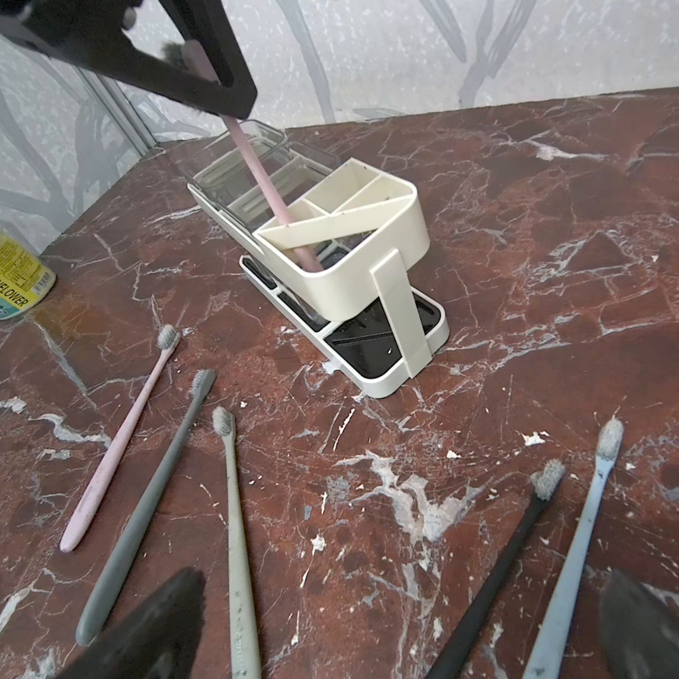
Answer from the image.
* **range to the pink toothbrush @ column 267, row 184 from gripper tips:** 8.0 inches.
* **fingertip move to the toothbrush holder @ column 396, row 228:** Left by 0.1 inches, up by 1.9 inches, forward by 6.3 inches.
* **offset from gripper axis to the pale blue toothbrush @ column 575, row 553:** Right by 3.5 inches, down by 3.3 inches.
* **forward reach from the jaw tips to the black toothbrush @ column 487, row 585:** 2.8 inches.
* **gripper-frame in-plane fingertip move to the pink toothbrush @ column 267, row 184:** Left by 2.9 inches, up by 2.7 inches.
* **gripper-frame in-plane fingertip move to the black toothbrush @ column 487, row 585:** Right by 1.8 inches, down by 3.9 inches.
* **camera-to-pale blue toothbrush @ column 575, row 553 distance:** 7.9 inches.
